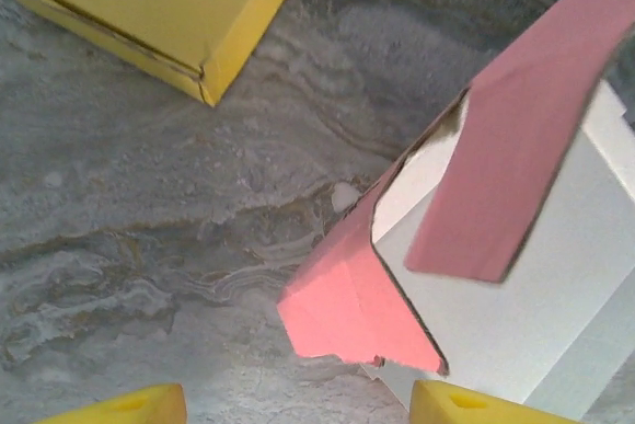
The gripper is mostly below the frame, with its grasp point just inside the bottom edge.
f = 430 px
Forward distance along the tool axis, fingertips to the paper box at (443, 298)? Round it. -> 0.14 m
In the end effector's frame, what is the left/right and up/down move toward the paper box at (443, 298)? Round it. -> 0.09 m right / 0.06 m down
